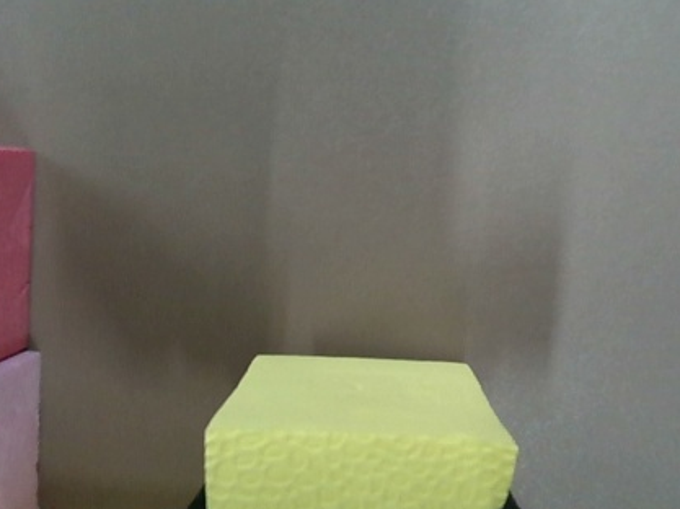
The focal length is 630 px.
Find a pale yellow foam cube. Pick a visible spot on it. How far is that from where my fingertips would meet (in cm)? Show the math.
Where the fingertips would meet: at (360, 505), depth ≈ 16.4 cm
Pale yellow foam cube: at (359, 475), depth ≈ 11.9 cm
Forward = object depth - fingertip depth = 11.9 - 16.4 = -4.5 cm
Right of the fingertips ≈ 0.3 cm
Down from the fingertips ≈ -2.3 cm
Total distance = sqrt(forward^2 + right^2 + down^2) = sqrt((-4.5)^2 + 0.3^2 + (-2.3)^2) = 5.1 cm
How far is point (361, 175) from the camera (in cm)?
17.9
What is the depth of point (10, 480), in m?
0.18
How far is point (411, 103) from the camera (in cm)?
17.6
